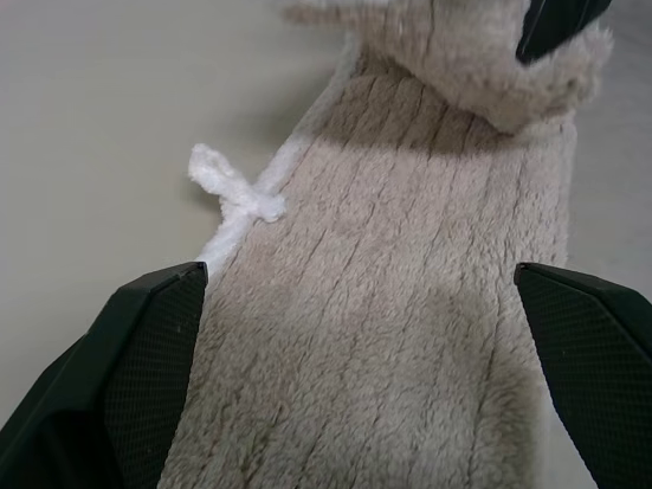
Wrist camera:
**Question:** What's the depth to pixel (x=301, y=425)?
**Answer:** around 4.3in

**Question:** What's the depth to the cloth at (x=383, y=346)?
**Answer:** around 4.8in

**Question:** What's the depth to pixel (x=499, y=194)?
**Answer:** around 6.3in

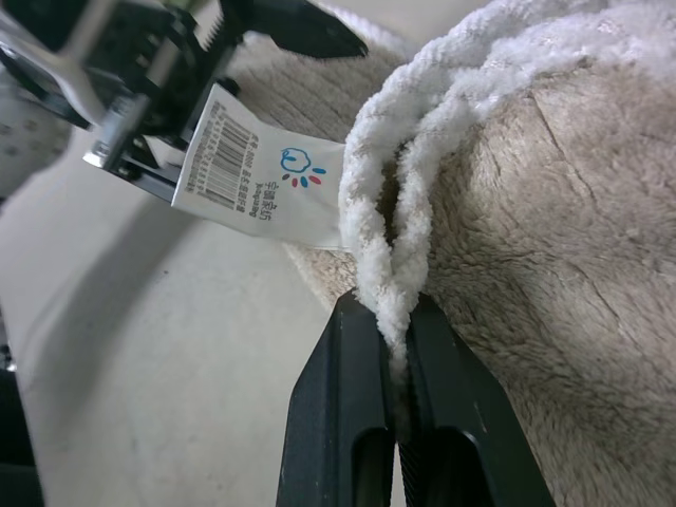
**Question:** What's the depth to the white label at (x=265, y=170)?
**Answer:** around 5.3in

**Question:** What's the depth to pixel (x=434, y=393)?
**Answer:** around 2.4in

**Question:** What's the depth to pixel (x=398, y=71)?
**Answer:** around 3.5in

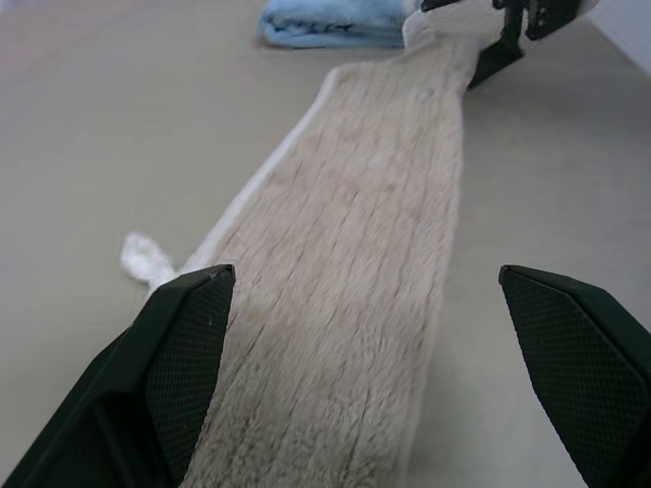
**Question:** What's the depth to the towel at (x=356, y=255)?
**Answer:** around 7.1in

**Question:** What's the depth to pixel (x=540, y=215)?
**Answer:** around 7.9in

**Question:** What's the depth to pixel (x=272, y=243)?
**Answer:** around 7.4in

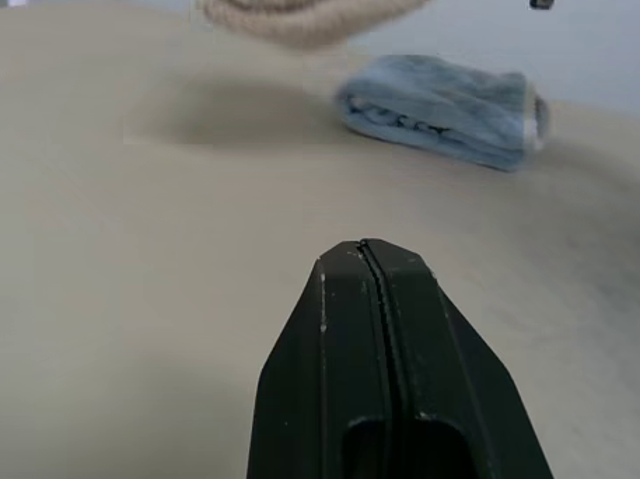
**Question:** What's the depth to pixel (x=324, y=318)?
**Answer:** around 2.7in

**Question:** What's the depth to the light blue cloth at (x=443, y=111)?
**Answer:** around 16.0in

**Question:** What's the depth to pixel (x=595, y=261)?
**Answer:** around 11.9in

